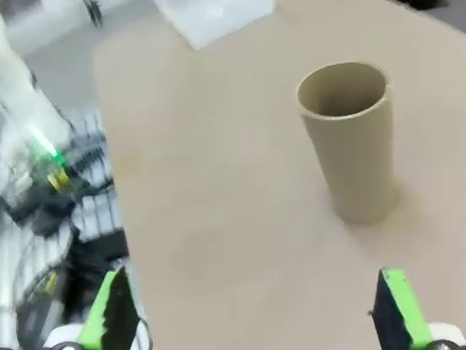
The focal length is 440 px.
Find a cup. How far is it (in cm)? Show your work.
Location: (349, 142)
Opposite edges: (314, 149), (393, 137)
Span in the image = √((393 − 314)² + (149 − 137)²) = 80 px
Real span ≈ 7.3 cm
Depth = focal length × real span / span in the image = 440 × 7.3 / 80 = 40.1 cm
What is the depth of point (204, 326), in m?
0.424
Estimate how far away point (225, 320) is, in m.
0.424
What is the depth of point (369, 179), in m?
0.409
